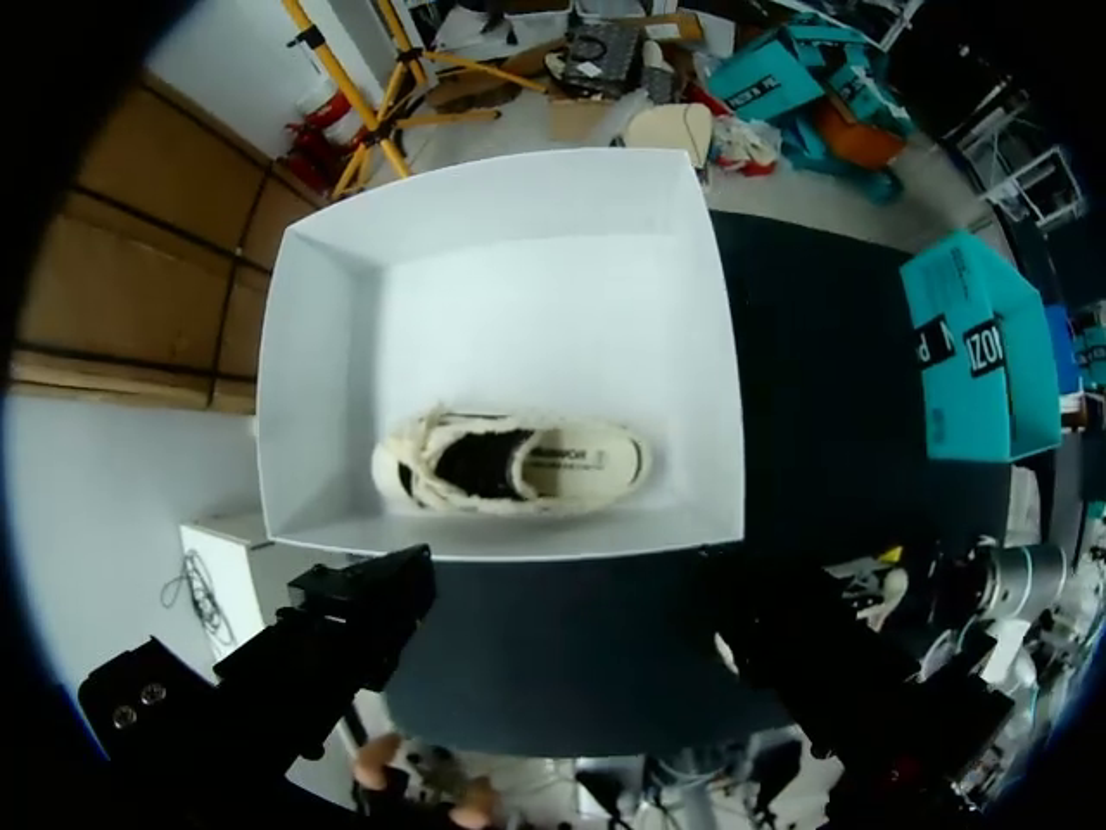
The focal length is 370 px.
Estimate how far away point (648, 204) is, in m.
0.298
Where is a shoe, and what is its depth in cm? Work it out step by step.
Pixel: (451, 462)
Endpoints: (507, 513), (515, 417)
Size in the image = √((515 − 507)² + (513 − 417)²) = 96 px
Actual size ≈ 7.1 cm
Distance from the camera = focal length × actual size / size in the image = 370 × 7.1 / 96 = 27.4 cm
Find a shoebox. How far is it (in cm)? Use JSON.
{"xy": [550, 284], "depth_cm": 36.0}
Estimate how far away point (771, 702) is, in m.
0.319
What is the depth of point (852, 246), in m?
0.341
